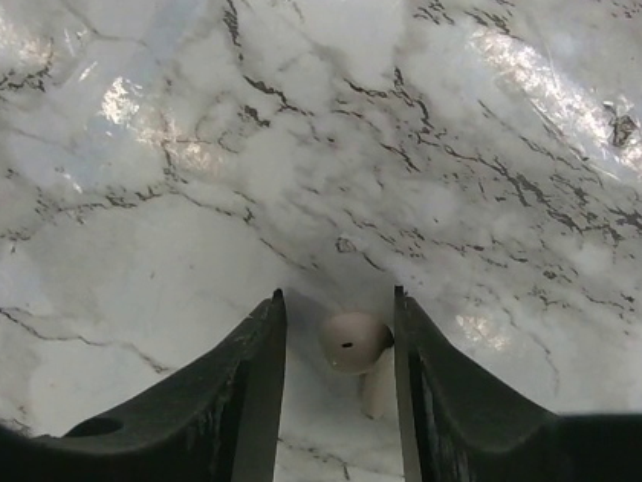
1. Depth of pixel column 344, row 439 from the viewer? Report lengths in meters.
I'd say 0.167 m.
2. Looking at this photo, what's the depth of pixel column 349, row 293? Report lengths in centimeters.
I'd estimate 15.2 cm.
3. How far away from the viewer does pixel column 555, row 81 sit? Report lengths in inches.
The depth is 5.1 in.
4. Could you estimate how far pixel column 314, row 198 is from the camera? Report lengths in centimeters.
About 14.4 cm.
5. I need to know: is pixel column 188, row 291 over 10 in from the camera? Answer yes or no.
no
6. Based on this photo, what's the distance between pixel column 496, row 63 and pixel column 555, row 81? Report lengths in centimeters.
Close to 1.4 cm.
